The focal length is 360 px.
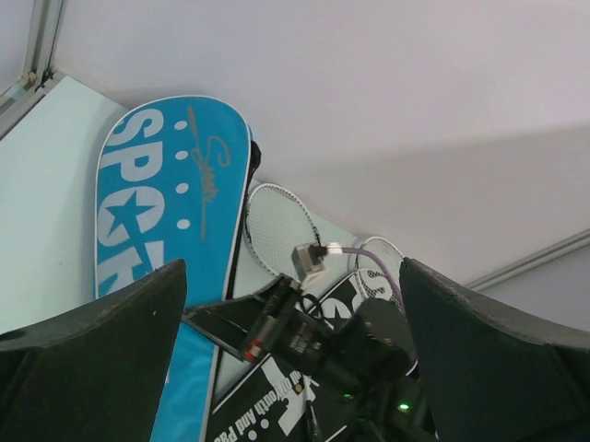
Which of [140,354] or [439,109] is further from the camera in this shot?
[439,109]

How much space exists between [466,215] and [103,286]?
793mm

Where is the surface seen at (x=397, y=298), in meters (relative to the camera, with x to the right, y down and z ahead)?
(0.245, 0.190, 0.862)

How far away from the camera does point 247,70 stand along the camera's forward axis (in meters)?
0.620

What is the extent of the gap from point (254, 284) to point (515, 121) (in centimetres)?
57.7

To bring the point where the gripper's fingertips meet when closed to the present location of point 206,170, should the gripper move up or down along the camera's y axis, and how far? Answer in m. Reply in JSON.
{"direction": "up", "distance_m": 0.087}

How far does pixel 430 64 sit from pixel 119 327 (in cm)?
64.3

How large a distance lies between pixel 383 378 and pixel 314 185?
0.524 m

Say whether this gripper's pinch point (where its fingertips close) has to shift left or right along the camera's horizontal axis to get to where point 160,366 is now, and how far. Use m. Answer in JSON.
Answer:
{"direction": "left", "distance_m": 0.043}

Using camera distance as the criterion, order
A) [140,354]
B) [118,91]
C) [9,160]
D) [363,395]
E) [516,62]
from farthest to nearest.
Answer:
[118,91], [516,62], [9,160], [363,395], [140,354]

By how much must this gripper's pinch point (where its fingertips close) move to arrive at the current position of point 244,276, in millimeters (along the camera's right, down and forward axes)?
(-91, 82, 486)

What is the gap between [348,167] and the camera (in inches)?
30.41

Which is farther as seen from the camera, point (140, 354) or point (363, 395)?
point (363, 395)

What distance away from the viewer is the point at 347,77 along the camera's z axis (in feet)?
2.037

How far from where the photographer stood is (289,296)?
0.390 meters

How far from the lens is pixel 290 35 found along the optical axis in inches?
22.55

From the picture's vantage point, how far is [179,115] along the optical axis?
561 mm

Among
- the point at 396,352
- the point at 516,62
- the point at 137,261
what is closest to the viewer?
the point at 396,352

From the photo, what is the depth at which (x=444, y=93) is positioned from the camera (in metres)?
0.632

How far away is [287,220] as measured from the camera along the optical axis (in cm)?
78.3

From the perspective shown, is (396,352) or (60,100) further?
(60,100)

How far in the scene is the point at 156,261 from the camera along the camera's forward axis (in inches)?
17.29

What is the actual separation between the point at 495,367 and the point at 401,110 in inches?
25.65

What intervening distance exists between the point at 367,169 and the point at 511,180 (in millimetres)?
321

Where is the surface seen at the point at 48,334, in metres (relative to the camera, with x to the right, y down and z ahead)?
(-0.050, 0.023, 0.071)

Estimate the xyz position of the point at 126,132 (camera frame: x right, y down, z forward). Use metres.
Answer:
(-0.276, -0.144, 0.574)

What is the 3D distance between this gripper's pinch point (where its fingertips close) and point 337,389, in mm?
274
